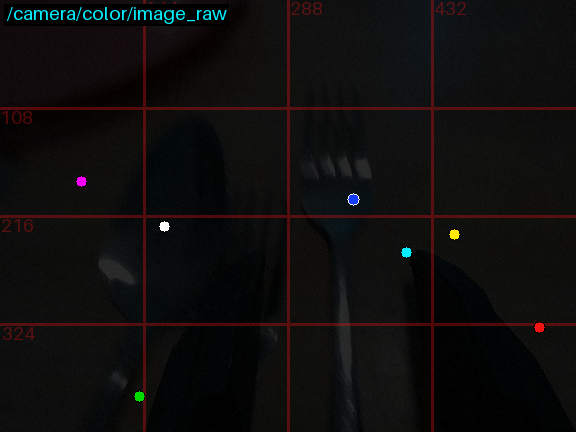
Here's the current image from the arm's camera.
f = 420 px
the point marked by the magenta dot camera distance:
0.14 m
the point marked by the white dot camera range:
0.12 m
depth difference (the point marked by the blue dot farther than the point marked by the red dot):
0.02 m
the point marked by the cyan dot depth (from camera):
0.12 m
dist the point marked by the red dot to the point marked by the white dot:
0.10 m
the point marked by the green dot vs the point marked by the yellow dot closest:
the point marked by the green dot
